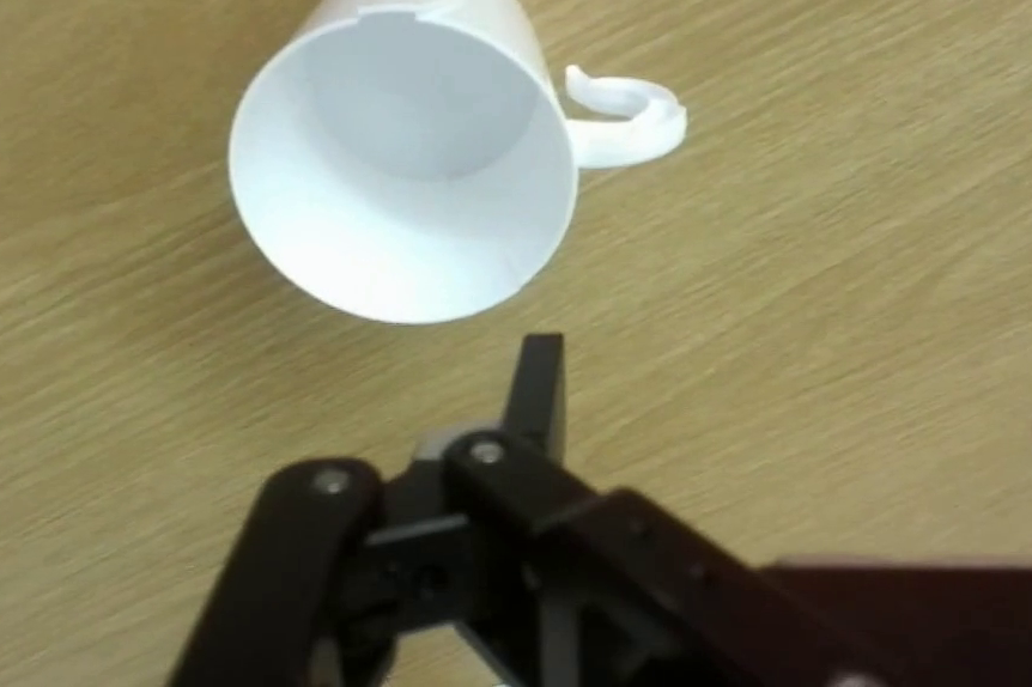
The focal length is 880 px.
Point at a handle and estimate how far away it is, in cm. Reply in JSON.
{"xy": [611, 144], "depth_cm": 20.1}
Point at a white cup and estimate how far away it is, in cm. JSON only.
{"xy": [408, 146], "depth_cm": 25.9}
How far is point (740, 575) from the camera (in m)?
0.086
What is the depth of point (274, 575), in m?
0.091
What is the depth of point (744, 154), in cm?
28.9
